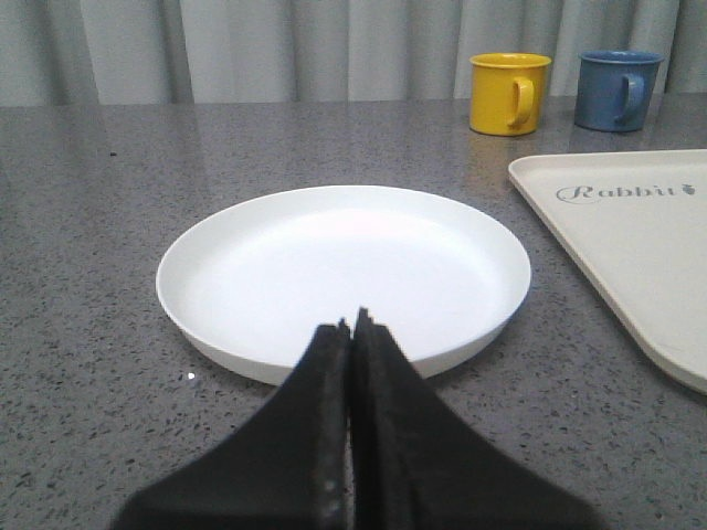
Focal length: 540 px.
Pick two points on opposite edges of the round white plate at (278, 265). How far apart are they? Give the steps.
Real span ≈ 17.4 cm
Edge pixels: (157, 292), (529, 273)
Apparent span = √((529 − 157)² + (292 − 273)²) = 372 px
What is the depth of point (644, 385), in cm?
21.6
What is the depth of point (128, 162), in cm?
49.3
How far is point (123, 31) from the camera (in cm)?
66.4
